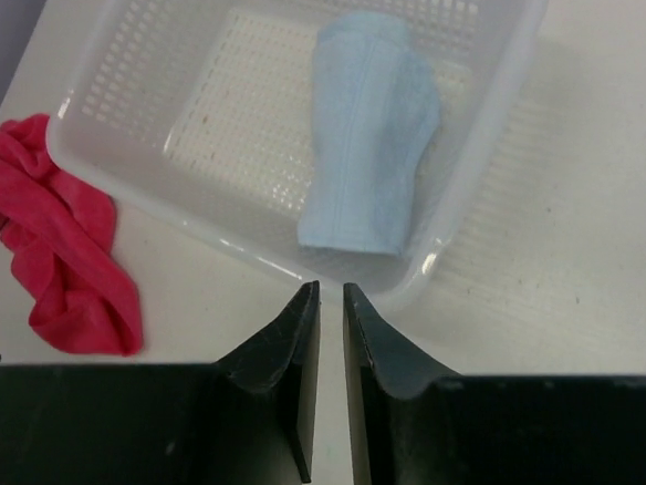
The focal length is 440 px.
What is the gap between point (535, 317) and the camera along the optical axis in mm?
338

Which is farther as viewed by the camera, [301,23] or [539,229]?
[301,23]

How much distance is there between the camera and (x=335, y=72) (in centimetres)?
33.6

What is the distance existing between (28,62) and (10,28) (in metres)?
0.06

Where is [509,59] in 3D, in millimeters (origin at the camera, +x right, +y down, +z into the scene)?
(124, -122, 283)

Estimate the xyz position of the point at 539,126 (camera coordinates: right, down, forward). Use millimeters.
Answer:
(181, -97, 357)

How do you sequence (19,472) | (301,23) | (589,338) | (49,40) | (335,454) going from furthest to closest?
(49,40), (301,23), (335,454), (589,338), (19,472)

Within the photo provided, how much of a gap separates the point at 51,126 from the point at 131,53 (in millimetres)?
109

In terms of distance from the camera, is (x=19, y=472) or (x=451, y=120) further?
(x=451, y=120)

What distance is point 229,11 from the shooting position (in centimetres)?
46.2

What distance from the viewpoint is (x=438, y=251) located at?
0.27 meters

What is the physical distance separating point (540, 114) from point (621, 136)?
0.06 m

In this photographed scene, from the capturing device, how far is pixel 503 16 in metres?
0.31

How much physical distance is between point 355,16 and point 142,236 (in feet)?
0.98

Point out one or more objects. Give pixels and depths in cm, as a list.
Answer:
- red towel (65, 245): 44.2 cm

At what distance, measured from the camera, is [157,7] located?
1.444 ft

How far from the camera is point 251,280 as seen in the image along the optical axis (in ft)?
1.36

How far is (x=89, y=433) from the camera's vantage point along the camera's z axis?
0.103 ft
